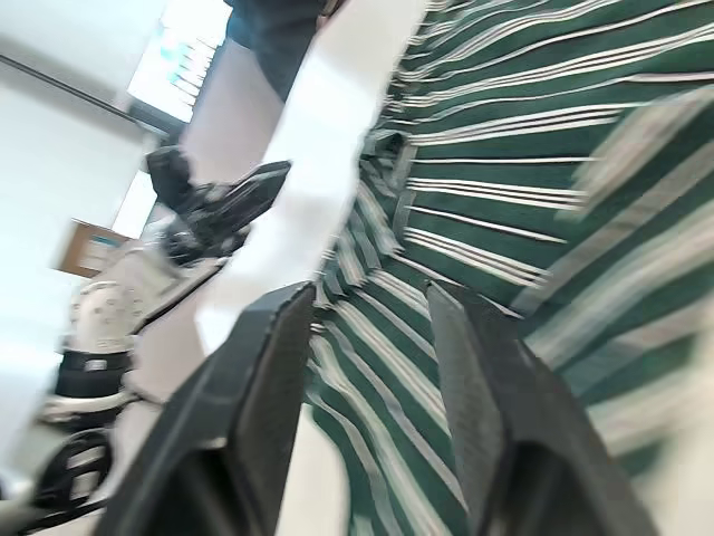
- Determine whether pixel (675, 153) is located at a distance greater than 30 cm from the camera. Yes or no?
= No
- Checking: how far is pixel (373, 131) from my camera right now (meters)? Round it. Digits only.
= 0.34
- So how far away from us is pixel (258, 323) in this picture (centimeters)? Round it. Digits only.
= 7
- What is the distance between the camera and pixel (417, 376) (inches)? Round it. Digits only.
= 7
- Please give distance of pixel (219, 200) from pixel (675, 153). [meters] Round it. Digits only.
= 0.33
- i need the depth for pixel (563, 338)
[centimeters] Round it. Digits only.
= 13
